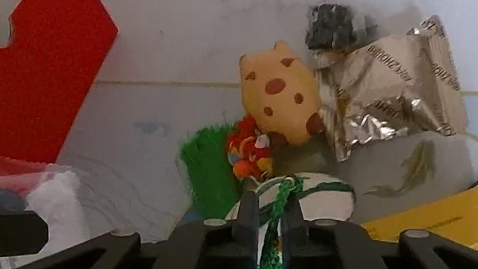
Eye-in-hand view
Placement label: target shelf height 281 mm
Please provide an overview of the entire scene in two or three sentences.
Assorted small objects lie on a light, tiled surface, with a spotted toy near the centre and a crinkled metallic wrapper to its right. A large red object and some clear plastic are on the left, while a fuzzy green item and a white item with green cord lie in the lower middle. Dark gripper parts are visible along the bottom edge.
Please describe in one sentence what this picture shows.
The picture shows a robot gripper above a pale tiled surface scattered with small items, including a spotted toy, a shiny foil wrapper, a bright red object and a fuzzy green object.
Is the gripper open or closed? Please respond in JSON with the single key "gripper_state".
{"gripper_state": "closed"}
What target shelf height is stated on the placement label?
The stated target shelf height is 281 mm.
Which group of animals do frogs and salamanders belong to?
Amphibians
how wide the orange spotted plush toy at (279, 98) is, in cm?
~4.6 centimeters
